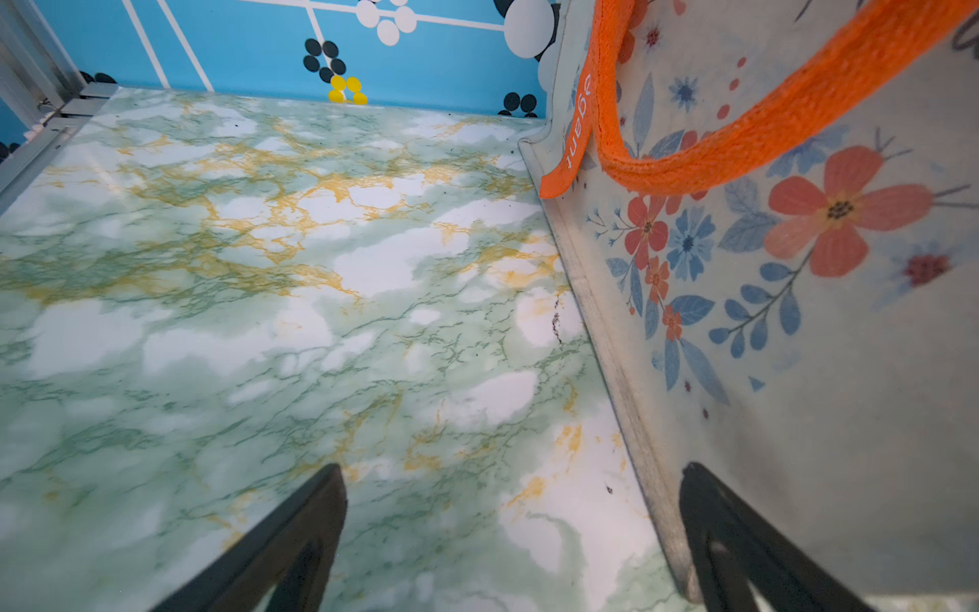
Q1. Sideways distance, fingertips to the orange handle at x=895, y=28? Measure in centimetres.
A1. Roughly 7.9 cm right.

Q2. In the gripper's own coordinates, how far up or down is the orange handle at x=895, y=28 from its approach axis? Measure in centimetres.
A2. The gripper should go 10.1 cm up.

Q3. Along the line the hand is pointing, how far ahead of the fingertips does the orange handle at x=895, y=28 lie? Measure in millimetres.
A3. The orange handle at x=895, y=28 is 20 mm ahead.

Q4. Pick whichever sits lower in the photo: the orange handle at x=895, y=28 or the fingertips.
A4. The fingertips are lower in the photo.

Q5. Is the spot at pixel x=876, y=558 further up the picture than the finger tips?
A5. No.

